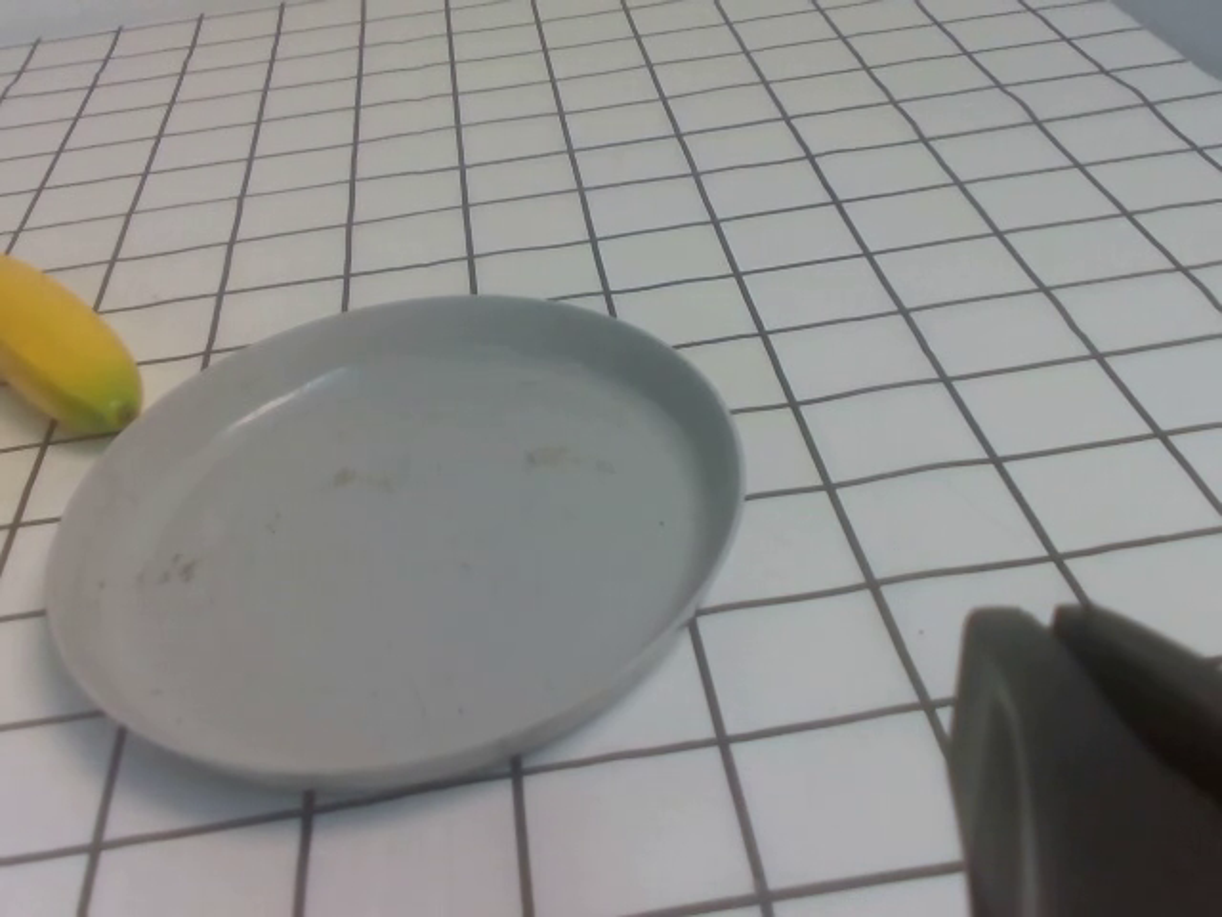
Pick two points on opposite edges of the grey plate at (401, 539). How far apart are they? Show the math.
Actual size ≈ 18.9 cm
Edge pixels: (53, 624), (739, 466)
Size in pixels = √((739 - 53)² + (624 - 466)²) = 704 px
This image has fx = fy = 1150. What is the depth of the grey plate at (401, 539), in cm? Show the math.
Depth = focal length · actual size / size in pixels = 1150 · 18.9 / 704 = 30.9 cm
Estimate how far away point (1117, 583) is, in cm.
30.5
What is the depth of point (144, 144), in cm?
57.5
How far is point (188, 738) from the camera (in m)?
0.29
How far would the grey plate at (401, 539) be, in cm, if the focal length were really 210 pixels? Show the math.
Depth = focal length · actual size / size in pixels = 210 · 18.9 / 704 = 5.6 cm
